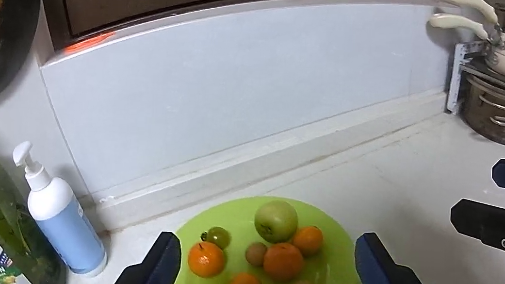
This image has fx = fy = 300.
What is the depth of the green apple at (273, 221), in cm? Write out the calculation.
Real span ≈ 5.0 cm
Edge pixels: (253, 221), (298, 221)
Span in the image = 298 − 253 = 45 px
Distance from the camera = focal length × real span ÷ span in the image = 300 × 5.0 ÷ 45 = 33.3 cm
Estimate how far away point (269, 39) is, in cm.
37.3
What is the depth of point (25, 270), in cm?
23.5
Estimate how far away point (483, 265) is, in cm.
27.5
